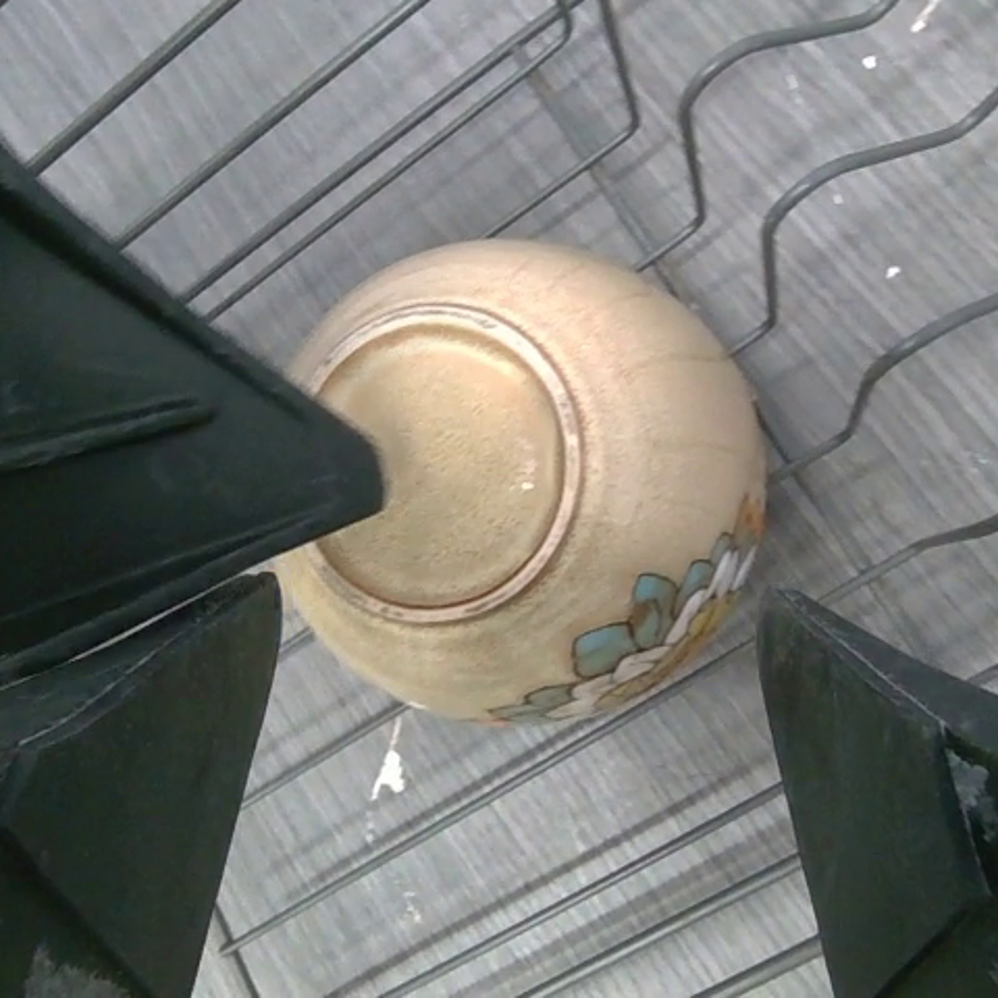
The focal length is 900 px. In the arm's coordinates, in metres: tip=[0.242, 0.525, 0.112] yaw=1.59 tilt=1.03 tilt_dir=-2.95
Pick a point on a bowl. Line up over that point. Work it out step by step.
Bowl: at (527, 593)
Going straight down, the gripper lands at: (522, 604)
Error right in the image: about 0.000 m
Error up in the image: about 0.002 m
Image right, in the arm's axes = (cos(yaw), sin(yaw)) = (cos(1.59), sin(1.59)) = (-0.019, 1.000)
Image up, in the arm's axes = (-sin(yaw), cos(yaw)) = (-1.000, -0.019)
Move = error right * image right + error up * image up = 0.000 * (-0.019, 1.000) + 0.002 * (-1.000, -0.019) = (-0.002, 0.000) m
New position = tip + move = (0.242, 0.525) + (-0.002, 0.000) = (0.240, 0.525) m
Distance to move = sqrt((-0.002)^2 + 0.000^2) = 0.002 m
Lined up before moving (within 0.02 m)? 0.002 < 0.02, so yes
